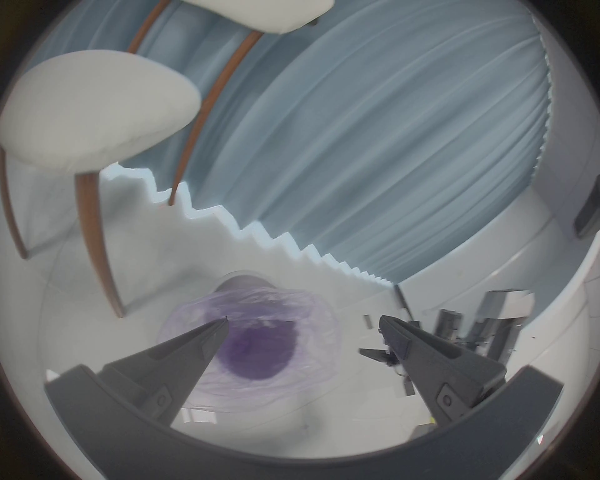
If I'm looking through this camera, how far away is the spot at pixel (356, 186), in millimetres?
The depth is 671 mm.
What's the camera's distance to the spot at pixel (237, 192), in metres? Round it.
Maybe 0.59 m.
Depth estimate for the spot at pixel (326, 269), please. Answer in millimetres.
Roughly 1049 mm from the viewpoint.
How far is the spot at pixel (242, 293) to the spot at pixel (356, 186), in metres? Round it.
Roughly 0.64 m.
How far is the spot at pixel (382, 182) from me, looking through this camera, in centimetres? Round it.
63 cm from the camera.
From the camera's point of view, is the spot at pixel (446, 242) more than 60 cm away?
Yes.
